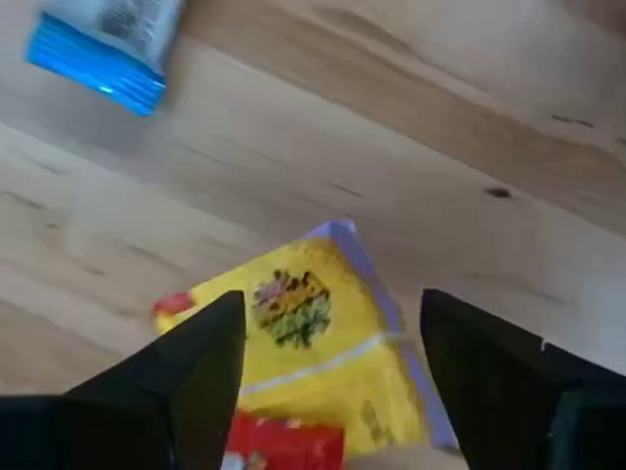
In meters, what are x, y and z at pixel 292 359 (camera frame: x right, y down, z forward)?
(-0.006, 0.039, 0.132)

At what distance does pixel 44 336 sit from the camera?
0.463 ft

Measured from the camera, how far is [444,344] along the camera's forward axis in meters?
0.093

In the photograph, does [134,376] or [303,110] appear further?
[303,110]

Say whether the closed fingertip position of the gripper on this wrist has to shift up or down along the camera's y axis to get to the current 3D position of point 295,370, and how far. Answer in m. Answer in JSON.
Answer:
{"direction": "down", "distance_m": 0.024}

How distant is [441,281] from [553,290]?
0.034 m

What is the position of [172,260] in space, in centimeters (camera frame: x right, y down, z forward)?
(-4.4, 0.8, 13.2)

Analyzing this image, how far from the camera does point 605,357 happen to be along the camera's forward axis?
0.448 feet

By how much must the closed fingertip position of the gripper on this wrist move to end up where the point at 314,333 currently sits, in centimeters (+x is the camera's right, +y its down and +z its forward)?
(-0.6, 1.1, 2.0)

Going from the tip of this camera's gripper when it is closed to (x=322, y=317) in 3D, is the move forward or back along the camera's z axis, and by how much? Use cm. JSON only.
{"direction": "forward", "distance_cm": 1.9}

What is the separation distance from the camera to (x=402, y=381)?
13.2 centimetres

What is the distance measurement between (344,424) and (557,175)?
9.8cm

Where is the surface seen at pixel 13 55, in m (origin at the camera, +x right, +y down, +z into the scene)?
(-0.086, -0.051, 0.117)

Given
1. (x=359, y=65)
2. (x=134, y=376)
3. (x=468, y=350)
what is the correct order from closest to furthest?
1. (x=134, y=376)
2. (x=468, y=350)
3. (x=359, y=65)

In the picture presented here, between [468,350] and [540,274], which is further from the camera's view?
[540,274]

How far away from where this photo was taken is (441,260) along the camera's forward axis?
13.0 cm

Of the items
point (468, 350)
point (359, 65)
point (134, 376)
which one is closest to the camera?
point (134, 376)

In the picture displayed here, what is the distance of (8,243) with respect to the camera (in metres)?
0.133

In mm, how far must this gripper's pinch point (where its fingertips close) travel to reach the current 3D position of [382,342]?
29

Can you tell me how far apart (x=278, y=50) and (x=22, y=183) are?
0.088 m

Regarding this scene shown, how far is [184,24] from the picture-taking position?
11.4cm

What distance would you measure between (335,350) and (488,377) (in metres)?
0.060

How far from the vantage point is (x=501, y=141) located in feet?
0.393

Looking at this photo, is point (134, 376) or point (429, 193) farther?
point (429, 193)

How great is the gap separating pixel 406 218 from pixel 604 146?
57 millimetres

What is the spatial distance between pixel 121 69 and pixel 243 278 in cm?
6.6

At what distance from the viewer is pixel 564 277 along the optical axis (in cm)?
13.0
